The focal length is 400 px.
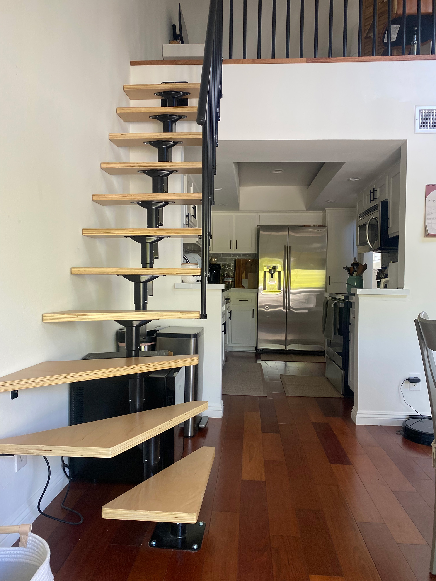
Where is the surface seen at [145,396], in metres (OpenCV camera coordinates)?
(-0.40, 0.58, 2.17)

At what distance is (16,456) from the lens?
1.64m

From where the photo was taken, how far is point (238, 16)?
5.04m

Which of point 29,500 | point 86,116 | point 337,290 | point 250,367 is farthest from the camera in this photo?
point 337,290

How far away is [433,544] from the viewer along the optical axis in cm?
144

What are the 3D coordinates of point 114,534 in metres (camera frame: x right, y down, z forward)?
(-0.44, 1.03, 1.67)

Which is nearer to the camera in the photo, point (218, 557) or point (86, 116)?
point (218, 557)

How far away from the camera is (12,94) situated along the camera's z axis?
5.16 feet

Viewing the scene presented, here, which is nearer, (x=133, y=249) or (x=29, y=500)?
(x=29, y=500)

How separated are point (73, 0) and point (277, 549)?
2810mm

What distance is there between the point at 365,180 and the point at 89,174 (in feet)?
10.0

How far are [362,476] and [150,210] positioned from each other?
6.26 feet

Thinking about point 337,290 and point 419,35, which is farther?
point 337,290

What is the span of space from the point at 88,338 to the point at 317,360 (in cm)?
386

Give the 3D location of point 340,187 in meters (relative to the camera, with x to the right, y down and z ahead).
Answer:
(1.44, -1.21, 4.64)

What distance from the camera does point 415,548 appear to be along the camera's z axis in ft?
5.22

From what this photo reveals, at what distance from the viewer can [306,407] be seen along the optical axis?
11.2ft

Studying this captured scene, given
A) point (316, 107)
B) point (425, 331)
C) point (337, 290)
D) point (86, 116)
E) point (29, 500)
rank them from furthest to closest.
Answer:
point (337, 290) > point (316, 107) > point (86, 116) > point (29, 500) > point (425, 331)

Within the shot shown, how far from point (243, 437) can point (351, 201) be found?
3899 millimetres

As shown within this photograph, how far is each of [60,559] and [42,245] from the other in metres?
1.28

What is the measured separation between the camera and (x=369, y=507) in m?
1.90

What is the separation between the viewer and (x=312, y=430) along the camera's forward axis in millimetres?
2875

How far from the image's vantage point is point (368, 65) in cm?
297
